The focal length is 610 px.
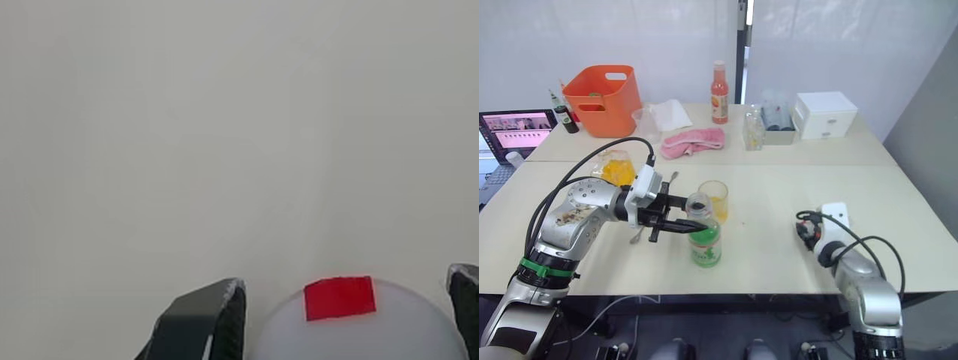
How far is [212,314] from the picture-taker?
0.079 meters

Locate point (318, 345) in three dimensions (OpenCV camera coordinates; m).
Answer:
(0.011, 0.023, 0.083)

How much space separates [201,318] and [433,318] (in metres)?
0.034

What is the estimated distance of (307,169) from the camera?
0.148 meters

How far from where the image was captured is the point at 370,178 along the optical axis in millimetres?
145

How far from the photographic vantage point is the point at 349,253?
132 millimetres

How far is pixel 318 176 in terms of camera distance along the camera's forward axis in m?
0.146

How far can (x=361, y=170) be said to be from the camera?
0.481 feet

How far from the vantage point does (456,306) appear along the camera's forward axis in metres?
0.098

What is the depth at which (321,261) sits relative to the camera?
0.131 metres

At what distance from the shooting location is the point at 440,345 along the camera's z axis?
0.082 metres

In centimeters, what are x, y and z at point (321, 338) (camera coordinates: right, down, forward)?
(1.1, 2.2, 8.4)

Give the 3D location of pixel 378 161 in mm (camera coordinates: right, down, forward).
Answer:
(34, -4, 148)
